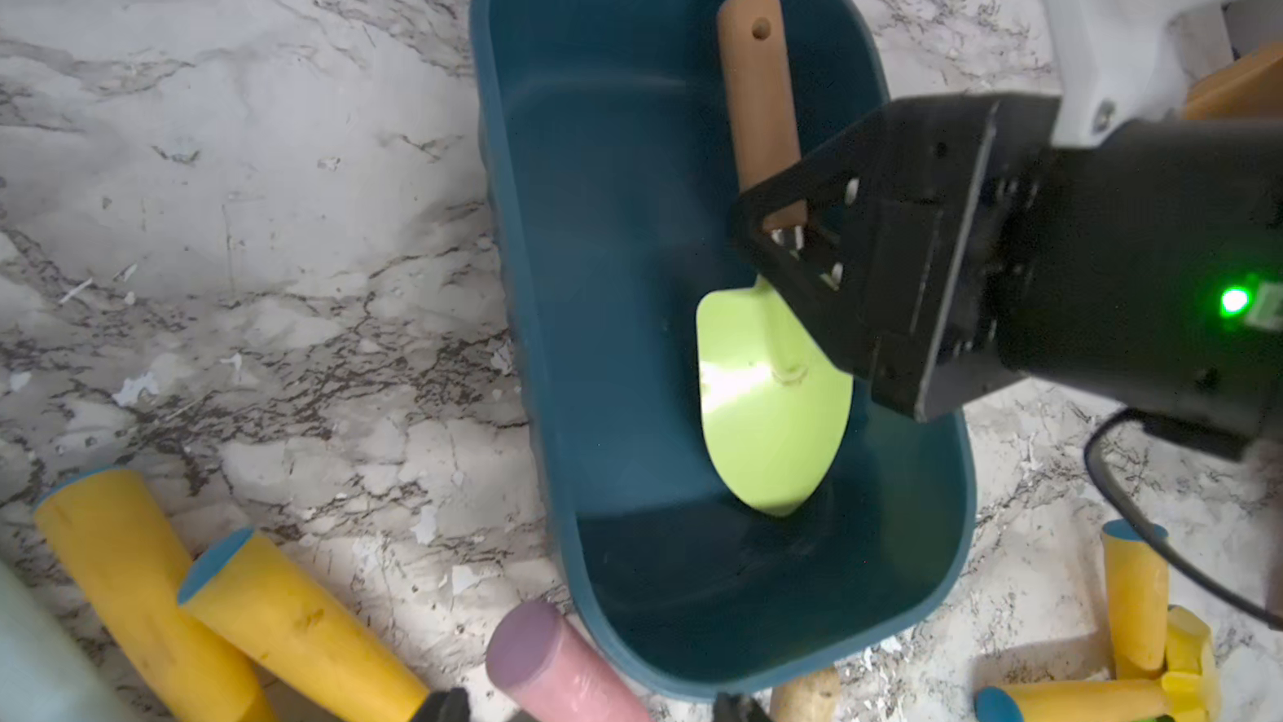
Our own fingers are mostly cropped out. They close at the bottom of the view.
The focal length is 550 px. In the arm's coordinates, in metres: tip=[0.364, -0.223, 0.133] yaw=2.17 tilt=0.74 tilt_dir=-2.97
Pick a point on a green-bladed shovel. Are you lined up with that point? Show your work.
Green-bladed shovel: at (772, 395)
Where the gripper would land if lowered vertically: (510, 647)
Gap right in the image ~ 0.111 m
Gap up in the image ~ 0.079 m
Image right, in the arm's axes = (cos(yaw), sin(yaw)) = (cos(2.17), sin(2.17)) = (-0.564, 0.826)
Image up, in the arm's axes = (-sin(yaw), cos(yaw)) = (-0.826, -0.564)
Move = gap right * image right + gap up * image up = 0.111 * (-0.564, 0.826) + 0.079 * (-0.826, -0.564) = (-0.128, 0.047) m
Goal = tip + move = (0.364, -0.223) + (-0.128, 0.047) = (0.236, -0.176) m
Distance to move = sqrt((-0.128)**2 + 0.047**2) = 0.136 m
Lined up (within 0.02 m)? 0.136 >= 0.02, so no
